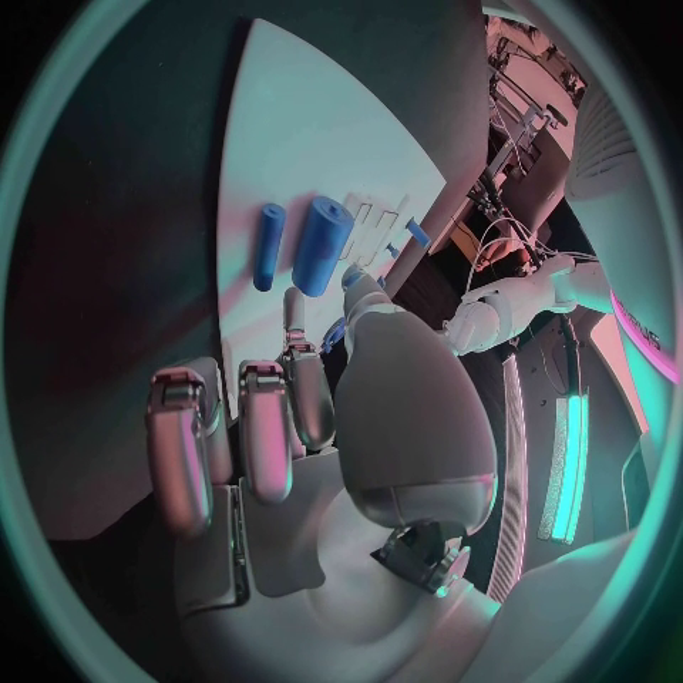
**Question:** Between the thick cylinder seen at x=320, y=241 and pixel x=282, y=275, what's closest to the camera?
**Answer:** It's the thick cylinder seen at x=320, y=241.

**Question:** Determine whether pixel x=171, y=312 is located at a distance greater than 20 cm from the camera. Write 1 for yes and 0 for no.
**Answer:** 0

